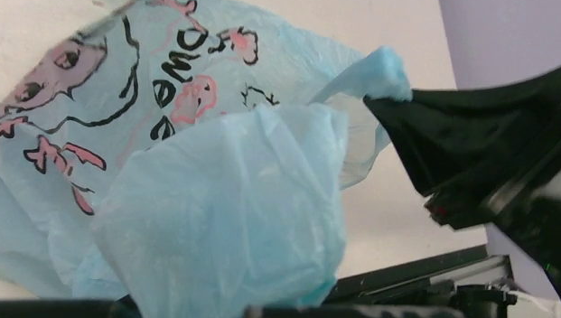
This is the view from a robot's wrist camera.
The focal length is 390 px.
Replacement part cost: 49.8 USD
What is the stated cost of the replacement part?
The replacement part costs 49.8 USD.
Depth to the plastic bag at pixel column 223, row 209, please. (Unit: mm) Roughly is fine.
about 82 millimeters
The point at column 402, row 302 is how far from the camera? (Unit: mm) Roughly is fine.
about 601 millimeters
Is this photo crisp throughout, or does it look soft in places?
It looks rather soft, with some blur on the dark gripper at the right.
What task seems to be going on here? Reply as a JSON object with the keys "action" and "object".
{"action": "gripping or handling", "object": "light blue plastic bag"}
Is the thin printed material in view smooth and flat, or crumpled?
Crumpled
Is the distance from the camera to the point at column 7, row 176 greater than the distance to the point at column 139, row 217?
yep
